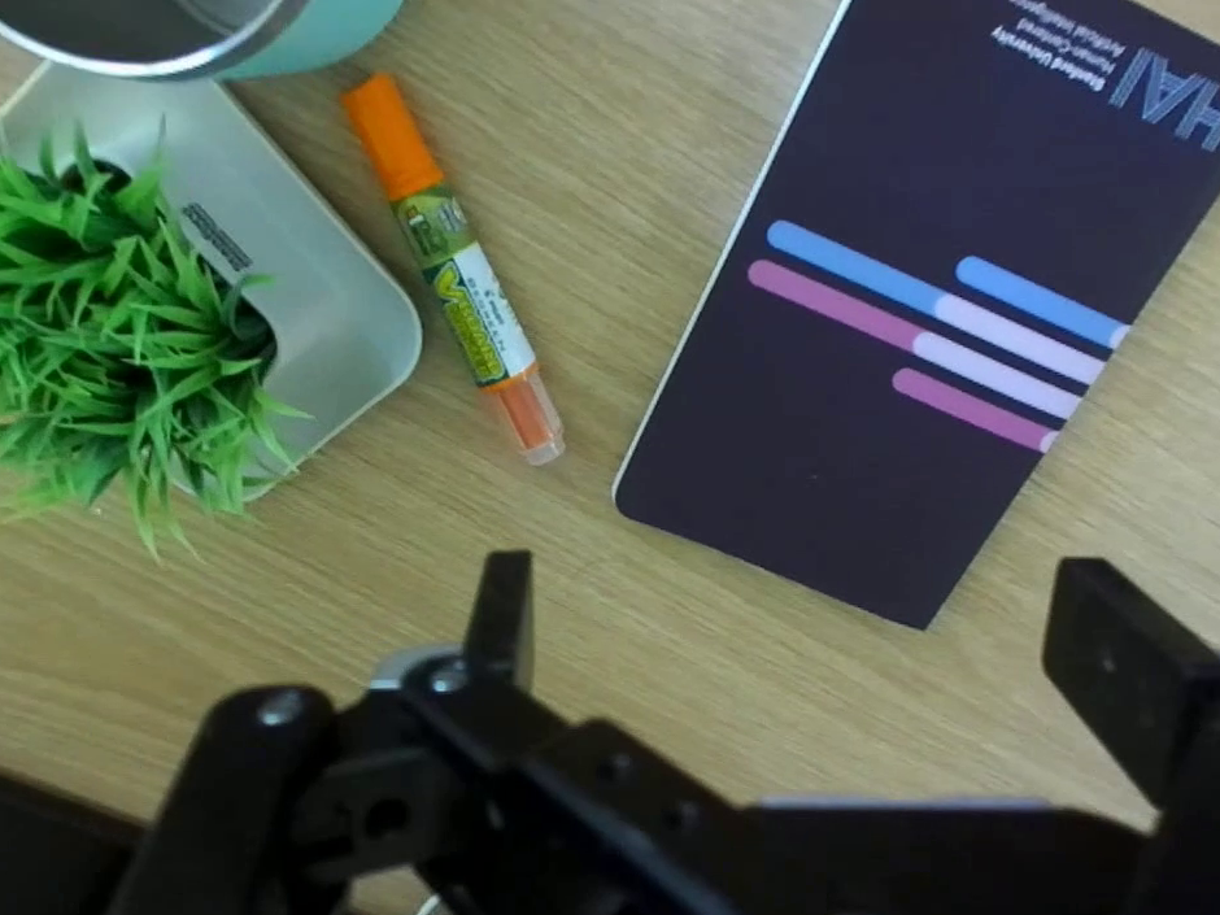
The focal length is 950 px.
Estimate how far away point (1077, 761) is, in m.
0.39
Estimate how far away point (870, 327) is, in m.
0.31
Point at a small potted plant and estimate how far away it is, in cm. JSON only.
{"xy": [155, 345], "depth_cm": 24.6}
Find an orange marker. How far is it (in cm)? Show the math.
Pixel: (460, 277)
Edge pixels: (363, 85), (551, 460)
Size in pixels = √((551 - 363)² + (460 - 85)²) = 419 px
Real size ≈ 12.9 cm
Depth = focal length × real size / size in pixels = 950 × 12.9 / 419 = 29.2 cm
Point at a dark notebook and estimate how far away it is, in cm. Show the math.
Pixel: (1019, 134)
Edge pixels: (753, 196), (1100, 369)
Size in pixels = √((1100 - 753)² + (369 - 196)²) = 388 px
Real size ≈ 12.7 cm
Depth = focal length × real size / size in pixels = 950 × 12.7 / 388 = 31.1 cm
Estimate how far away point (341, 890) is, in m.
0.11
